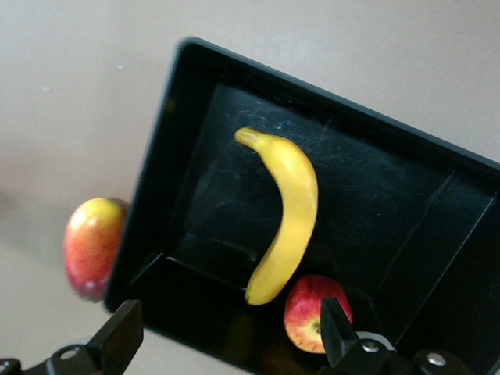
<question>Quick question: the banana or the box @ x=407, y=233, which is closer to the gripper's fingertips?
a. the box
b. the banana</question>
<answer>b.</answer>
<question>camera frame: the location of the box @ x=407, y=233 relative to the apple @ x=311, y=288, as left/right, up/down, forward/back distances?
a. 10.5 centimeters right, 5.2 centimeters down, 1.8 centimeters forward
b. 10.5 centimeters left, 5.2 centimeters up, 1.8 centimeters forward
c. 10.5 centimeters left, 5.2 centimeters down, 1.8 centimeters forward
d. 10.5 centimeters right, 5.2 centimeters up, 1.8 centimeters forward</question>
<answer>d.</answer>
